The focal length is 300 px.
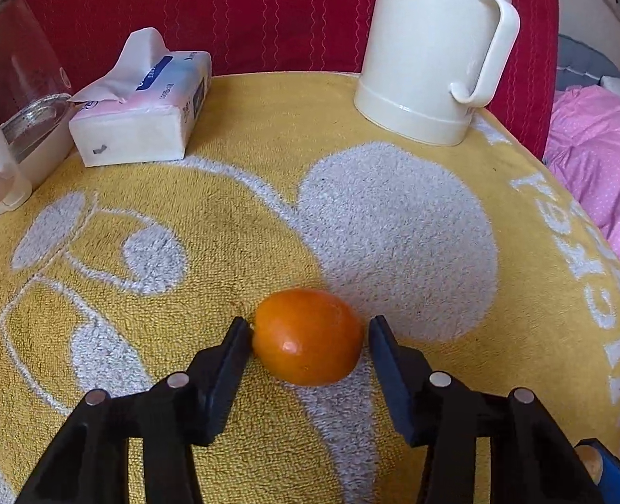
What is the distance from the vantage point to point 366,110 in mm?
255

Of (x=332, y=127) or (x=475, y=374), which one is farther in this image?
(x=332, y=127)

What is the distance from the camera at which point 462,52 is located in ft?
0.551

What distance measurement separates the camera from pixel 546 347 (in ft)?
0.417

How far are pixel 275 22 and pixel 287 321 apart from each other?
0.612m

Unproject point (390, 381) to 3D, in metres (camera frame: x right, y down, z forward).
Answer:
(0.026, 0.042, 0.088)

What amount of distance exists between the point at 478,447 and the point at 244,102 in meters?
0.307

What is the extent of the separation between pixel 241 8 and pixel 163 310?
0.599 metres

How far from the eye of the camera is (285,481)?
0.284 feet

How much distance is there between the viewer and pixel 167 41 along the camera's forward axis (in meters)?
0.426

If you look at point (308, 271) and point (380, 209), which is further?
point (380, 209)

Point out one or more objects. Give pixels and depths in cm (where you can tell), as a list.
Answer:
- white thermos (436, 37): 16.8 cm
- pink bed (614, 170)
- orange (306, 337): 9.6 cm
- tissue pack (144, 108): 15.4 cm

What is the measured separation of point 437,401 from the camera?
6.9 centimetres

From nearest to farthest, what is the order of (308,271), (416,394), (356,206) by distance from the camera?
(416,394) → (308,271) → (356,206)

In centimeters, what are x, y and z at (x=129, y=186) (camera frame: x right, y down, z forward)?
(-12.2, -4.4, 16.9)

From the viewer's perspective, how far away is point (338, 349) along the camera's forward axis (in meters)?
0.098

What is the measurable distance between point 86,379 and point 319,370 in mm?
106

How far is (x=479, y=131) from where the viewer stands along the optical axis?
0.916 feet
